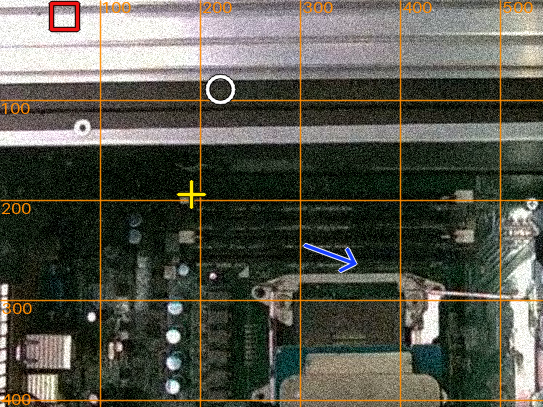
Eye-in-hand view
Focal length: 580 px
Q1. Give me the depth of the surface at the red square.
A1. 36.0 centimetres

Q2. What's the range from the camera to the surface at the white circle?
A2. 16.7 centimetres

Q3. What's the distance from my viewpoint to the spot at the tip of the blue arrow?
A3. 30.7 centimetres

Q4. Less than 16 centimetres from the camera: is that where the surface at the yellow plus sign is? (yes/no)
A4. no

